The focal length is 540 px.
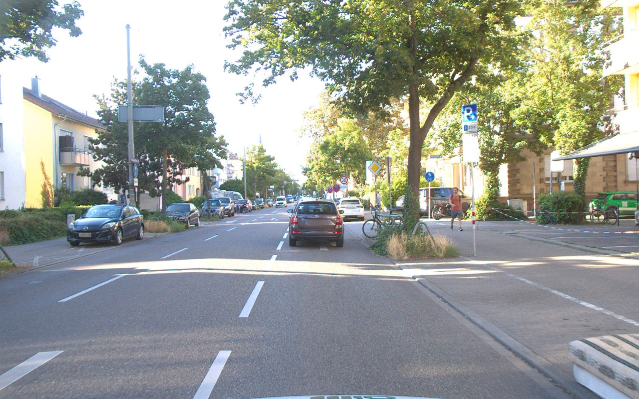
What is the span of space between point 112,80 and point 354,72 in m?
32.5

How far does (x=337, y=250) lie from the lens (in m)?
15.8

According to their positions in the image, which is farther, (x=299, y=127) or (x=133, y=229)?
(x=299, y=127)

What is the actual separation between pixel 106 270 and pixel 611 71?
68.7 feet

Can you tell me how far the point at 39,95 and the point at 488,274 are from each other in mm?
44773

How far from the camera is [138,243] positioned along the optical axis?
21.2 meters

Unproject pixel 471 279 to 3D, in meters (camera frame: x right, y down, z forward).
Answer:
(2.68, 1.45, 9.79)

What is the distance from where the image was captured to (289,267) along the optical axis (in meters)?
11.8

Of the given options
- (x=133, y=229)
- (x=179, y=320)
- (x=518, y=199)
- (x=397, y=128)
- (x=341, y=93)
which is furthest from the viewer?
(x=397, y=128)

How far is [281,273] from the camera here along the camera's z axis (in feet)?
35.8

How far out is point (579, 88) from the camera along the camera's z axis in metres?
24.8

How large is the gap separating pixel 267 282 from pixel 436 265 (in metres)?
4.23

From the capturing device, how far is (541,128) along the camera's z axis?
31.4m

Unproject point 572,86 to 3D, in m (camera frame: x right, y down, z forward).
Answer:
(10.98, -4.64, 23.83)

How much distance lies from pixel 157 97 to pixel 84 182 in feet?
70.1

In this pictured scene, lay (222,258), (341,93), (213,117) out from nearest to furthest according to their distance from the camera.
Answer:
(222,258)
(341,93)
(213,117)

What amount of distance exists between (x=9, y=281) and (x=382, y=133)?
51.4m

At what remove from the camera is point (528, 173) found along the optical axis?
114 feet

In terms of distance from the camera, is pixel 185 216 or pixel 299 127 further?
pixel 299 127

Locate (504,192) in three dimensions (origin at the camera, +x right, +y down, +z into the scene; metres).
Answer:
(11.82, -0.24, 35.27)

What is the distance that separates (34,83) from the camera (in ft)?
146

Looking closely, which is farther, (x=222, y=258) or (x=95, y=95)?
(x=95, y=95)

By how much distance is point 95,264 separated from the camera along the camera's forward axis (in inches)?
544
